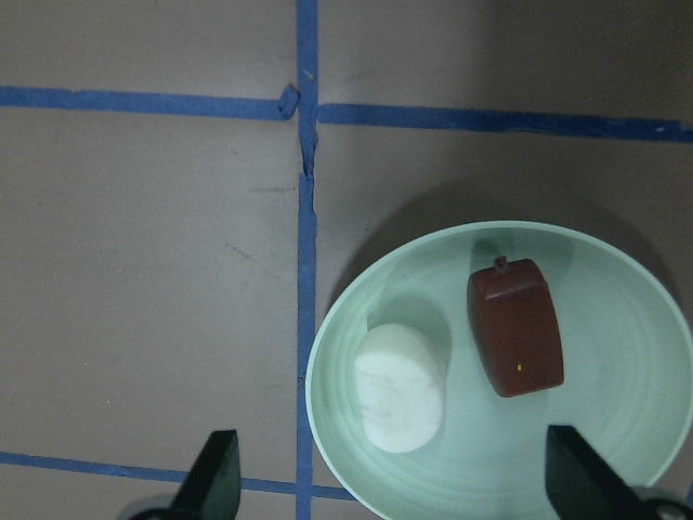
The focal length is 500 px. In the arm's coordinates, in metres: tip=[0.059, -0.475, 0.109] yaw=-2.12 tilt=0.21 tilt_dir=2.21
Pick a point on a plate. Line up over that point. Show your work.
Plate: at (624, 394)
Spot straight below the gripper: (390, 302)
Error right in the picture ~ 0.127 m
Error up in the picture ~ -0.052 m
Picture right, in the arm's axes = (cos(yaw), sin(yaw)) = (cos(-2.12), sin(-2.12)) = (-0.522, -0.853)
Picture up, in the arm's axes = (-sin(yaw), cos(yaw)) = (0.853, -0.522)
Move = error right * picture right + error up * picture up = 0.127 * (-0.522, -0.853) + (-0.052) * (0.853, -0.522) = (-0.111, -0.081) m
New position = tip + move = (0.059, -0.475) + (-0.111, -0.081) = (-0.052, -0.556) m
Length of the move = sqrt((-0.111)**2 + (-0.081)**2) = 0.137 m
Lined up before moving (within 0.02 m)? 0.137 >= 0.02, so no
